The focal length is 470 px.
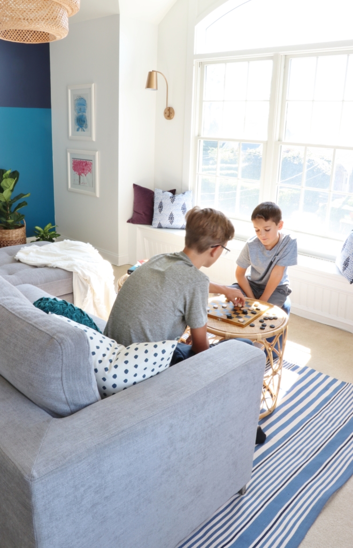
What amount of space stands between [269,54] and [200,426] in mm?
3569

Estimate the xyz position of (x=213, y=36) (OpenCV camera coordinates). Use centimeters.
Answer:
(37, -234, 462)

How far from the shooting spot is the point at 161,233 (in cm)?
489

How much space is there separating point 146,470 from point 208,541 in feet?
2.08

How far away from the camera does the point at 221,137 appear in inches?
187

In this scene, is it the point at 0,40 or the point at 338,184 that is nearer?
the point at 338,184

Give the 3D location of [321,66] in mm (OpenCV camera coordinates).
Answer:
(1198, -1721, 3871)

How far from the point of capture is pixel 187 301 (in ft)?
5.98

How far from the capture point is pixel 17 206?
507 cm

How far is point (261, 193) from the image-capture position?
4430 mm

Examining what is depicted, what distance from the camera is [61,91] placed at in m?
5.51

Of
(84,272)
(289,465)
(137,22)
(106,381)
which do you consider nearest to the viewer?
(106,381)

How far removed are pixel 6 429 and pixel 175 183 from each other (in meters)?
4.14

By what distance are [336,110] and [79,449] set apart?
3.56m

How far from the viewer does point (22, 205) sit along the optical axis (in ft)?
16.8

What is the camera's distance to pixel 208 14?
4.39 metres

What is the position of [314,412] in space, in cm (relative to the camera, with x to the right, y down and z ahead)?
(78, 79, 266)

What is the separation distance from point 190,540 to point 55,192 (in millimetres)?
4934

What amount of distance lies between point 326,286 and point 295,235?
0.87 meters

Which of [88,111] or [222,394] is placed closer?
[222,394]

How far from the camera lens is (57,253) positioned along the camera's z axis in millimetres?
3703

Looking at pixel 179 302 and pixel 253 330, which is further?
pixel 253 330

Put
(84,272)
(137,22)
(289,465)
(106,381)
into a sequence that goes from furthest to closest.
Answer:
1. (137,22)
2. (84,272)
3. (289,465)
4. (106,381)
